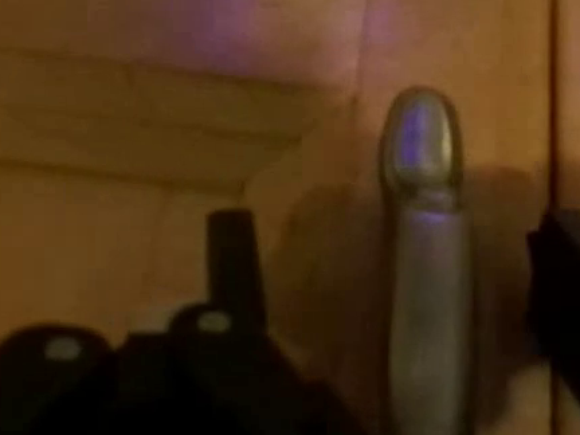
Between pixel (34,144) and pixel (439,306), the greater distance from the camera belongs to pixel (34,144).
From the lens, pixel (387,44) is about 19.6 centimeters away.
In camera coordinates, pixel (161,242) has a depth of 18.6 centimeters.
Straight-line distance, pixel (161,242) to pixel (391,55): 5.8 centimeters.
The depth of pixel (494,138) is 18.8 centimeters.
From the viewpoint of this photo, pixel (391,55) is 19.5 centimeters away.
The estimated depth of pixel (494,286) from the camera is 17.6 centimeters.
